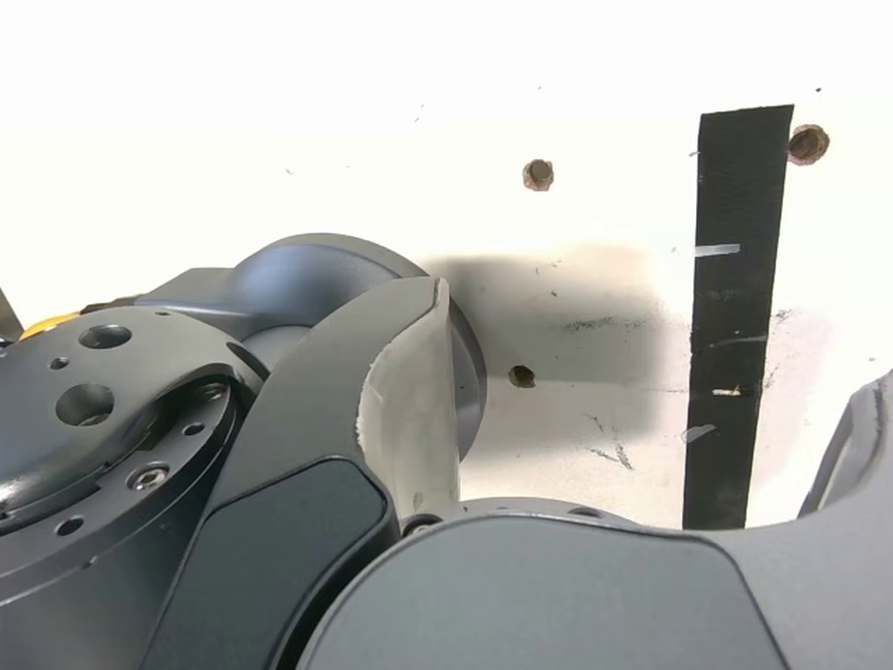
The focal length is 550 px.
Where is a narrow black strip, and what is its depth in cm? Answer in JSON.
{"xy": [743, 145], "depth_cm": 13.7}
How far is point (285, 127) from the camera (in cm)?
16.9
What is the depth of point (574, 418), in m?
0.191
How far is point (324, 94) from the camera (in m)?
0.161
